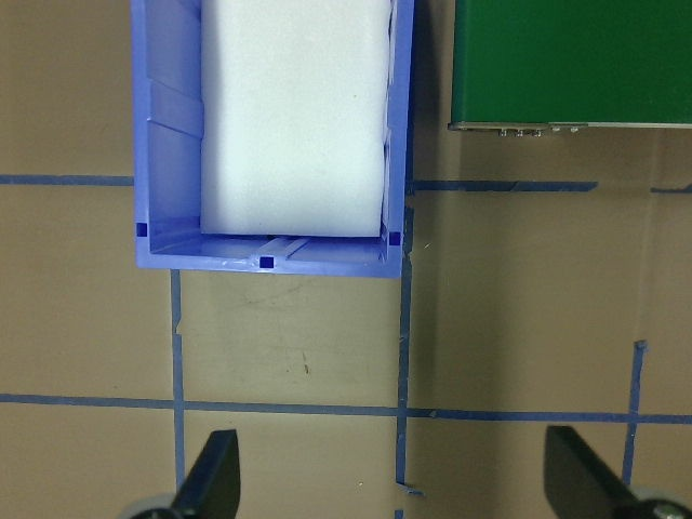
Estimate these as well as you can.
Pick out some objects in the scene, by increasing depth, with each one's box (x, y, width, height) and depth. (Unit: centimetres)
1. blue plastic bin: [131, 0, 283, 278], 39.5 cm
2. green box: [450, 0, 242, 129], 41.5 cm
3. white foam sheet: [201, 0, 190, 237], 46.6 cm

